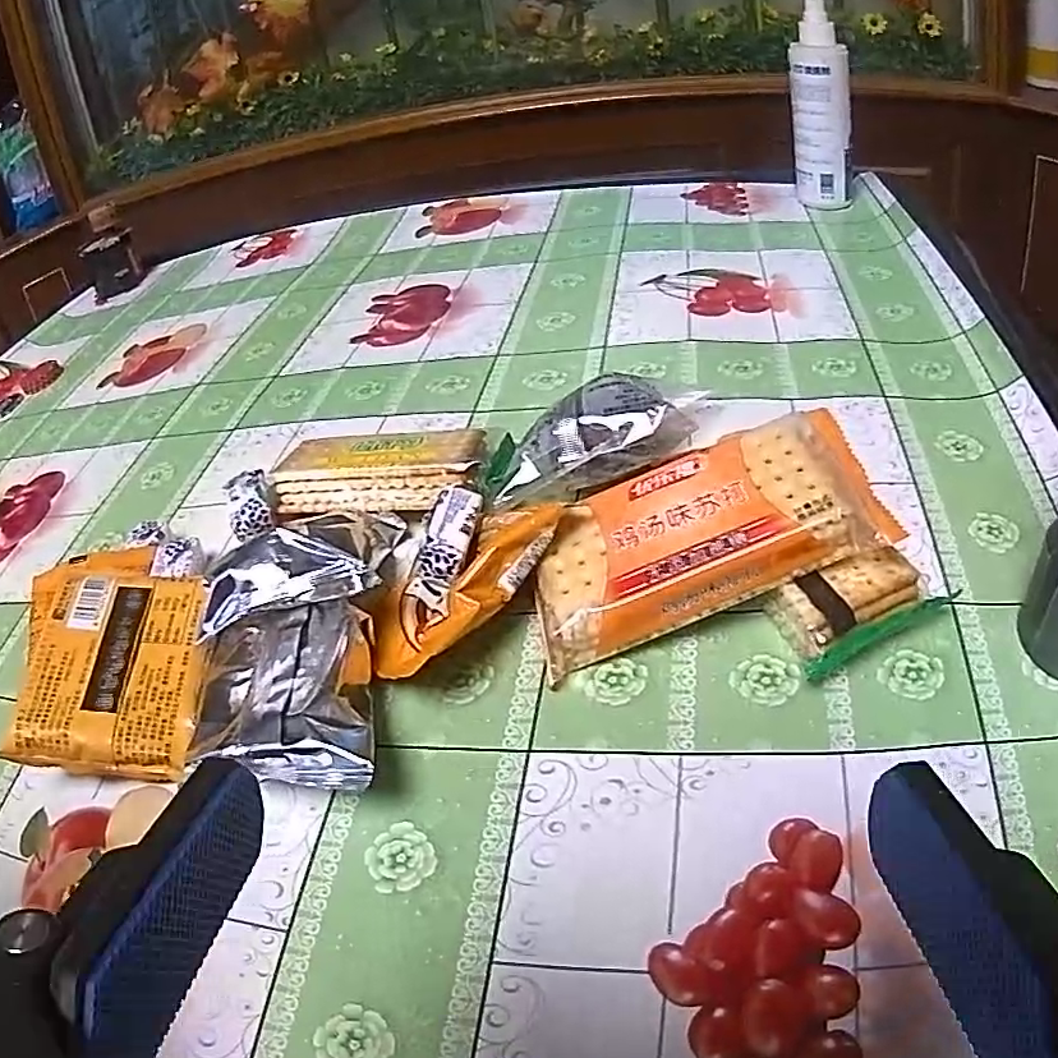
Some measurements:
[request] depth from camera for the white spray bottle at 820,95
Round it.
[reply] Around 0.49 m
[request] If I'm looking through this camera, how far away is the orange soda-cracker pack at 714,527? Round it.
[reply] Around 0.25 m
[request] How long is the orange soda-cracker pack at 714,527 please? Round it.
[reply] Around 0.12 m
